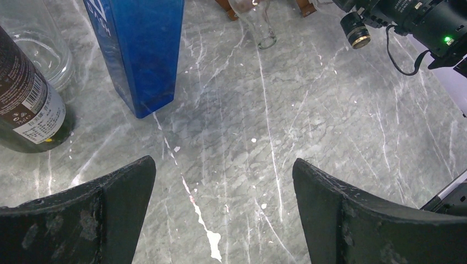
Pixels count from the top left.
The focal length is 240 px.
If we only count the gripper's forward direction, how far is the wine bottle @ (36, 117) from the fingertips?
Approx. 0.063 m.
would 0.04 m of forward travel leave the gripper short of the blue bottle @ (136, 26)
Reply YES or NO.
YES
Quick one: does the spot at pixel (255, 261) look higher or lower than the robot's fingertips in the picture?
The spot at pixel (255, 261) is lower in the picture.
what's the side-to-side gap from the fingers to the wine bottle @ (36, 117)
It comes to 0.173 m to the left.
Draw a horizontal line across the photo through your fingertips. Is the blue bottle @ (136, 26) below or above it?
The blue bottle @ (136, 26) appears above the fingertips in the photo.
